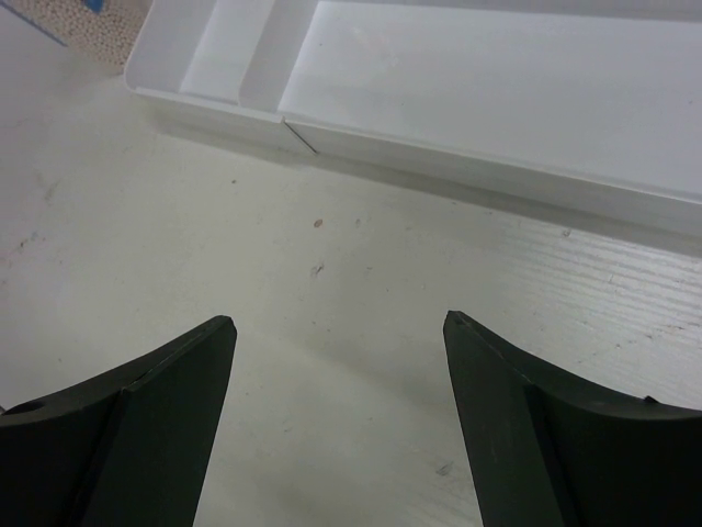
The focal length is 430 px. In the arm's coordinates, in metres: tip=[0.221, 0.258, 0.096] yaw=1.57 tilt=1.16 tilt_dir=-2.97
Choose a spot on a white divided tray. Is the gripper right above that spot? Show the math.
White divided tray: pixel (564, 103)
Where the gripper would land: (402, 340)
Error right in the image: about 0.089 m
Error up in the image: about 0.109 m
Image right, in the arm's axes = (cos(yaw), sin(yaw)) = (cos(1.57), sin(1.57)) = (0.001, 1.000)
Image up, in the arm's axes = (-sin(yaw), cos(yaw)) = (-1.000, 0.001)
Move = error right * image right + error up * image up = 0.089 * (0.001, 1.000) + 0.109 * (-1.000, 0.001) = (-0.109, 0.089) m
New position = tip + move = (0.221, 0.258) + (-0.109, 0.089) = (0.112, 0.347) m
Length of the move = sqrt((-0.109)^2 + 0.089^2) = 0.141 m
Lined up (within 0.02 m)? 0.141 >= 0.02, so no
